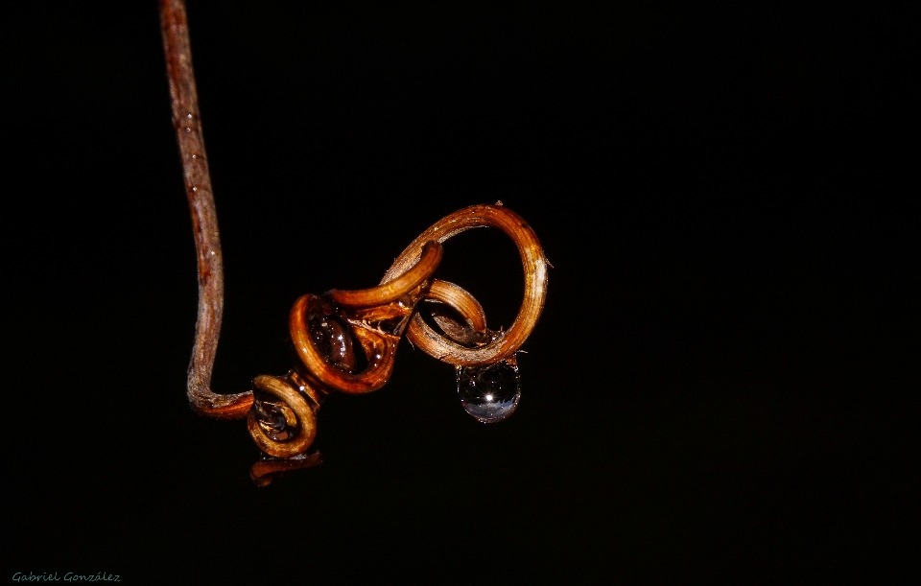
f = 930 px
### Give me the range from the camera to the water droplet at (489, 390). A rough figure will do. Answer in a sentence.
It's about 4 centimeters away.

### Give me the range from the camera to the large loop of tendril at (465, 298). A rough figure will do. Answer in a sentence.
It's about 4 centimeters away.

### Give me the range from the camera to pixel (457, 342). A rough figure will do. Answer in a sentence.
It's about 4 centimeters away.

### Give me the range from the camera to the spiral coil of tendril at (382, 336). A rough figure will do. Answer in a sentence.
It's about 4 centimeters away.

### Give me the range from the camera to pixel (179, 58). A rough figure will do. Answer in a sentence.
It's about 4 centimeters away.

